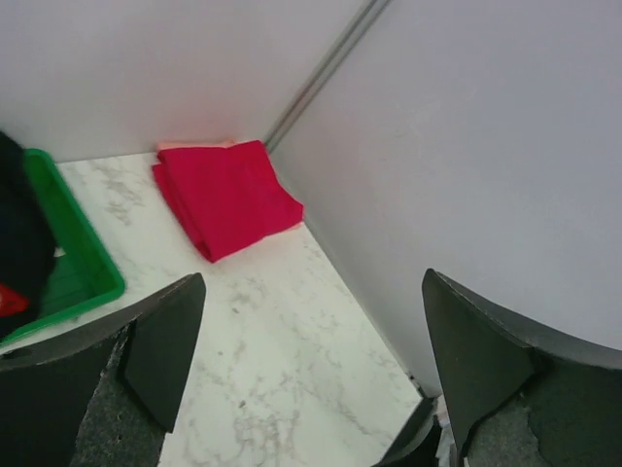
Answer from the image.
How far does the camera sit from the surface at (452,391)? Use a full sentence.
Judging by eye, the surface at (452,391) is 11.7 cm from the camera.

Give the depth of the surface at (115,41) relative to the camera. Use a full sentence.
In this image, the depth of the surface at (115,41) is roughly 47.4 cm.

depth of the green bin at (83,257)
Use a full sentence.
The range from the camera to the green bin at (83,257) is 52.9 cm.

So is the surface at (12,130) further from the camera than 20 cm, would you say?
Yes

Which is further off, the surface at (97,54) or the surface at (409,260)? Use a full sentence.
Of the surface at (97,54) and the surface at (409,260), the one with the larger depth is the surface at (409,260).

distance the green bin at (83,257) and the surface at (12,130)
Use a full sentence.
The straight-line distance between the green bin at (83,257) and the surface at (12,130) is 18.9 cm.

